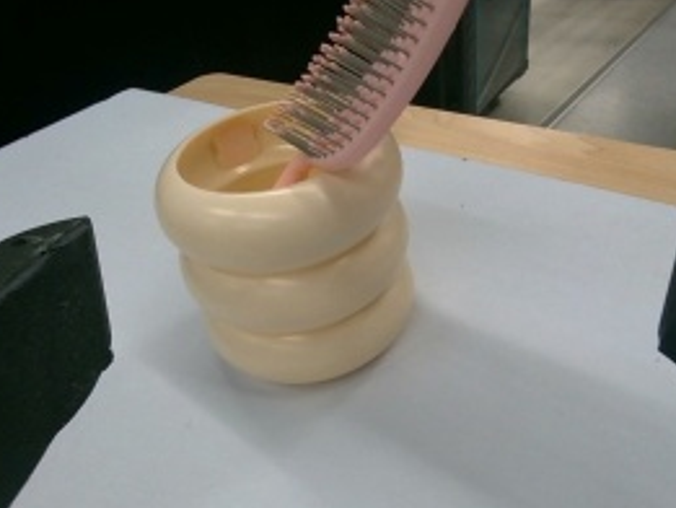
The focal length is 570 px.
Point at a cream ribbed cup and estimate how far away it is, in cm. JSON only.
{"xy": [293, 250], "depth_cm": 20.4}
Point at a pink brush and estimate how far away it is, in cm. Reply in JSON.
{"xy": [353, 92], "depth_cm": 18.0}
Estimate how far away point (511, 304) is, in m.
0.276
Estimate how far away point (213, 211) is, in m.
0.203
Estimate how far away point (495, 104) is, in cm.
205.6
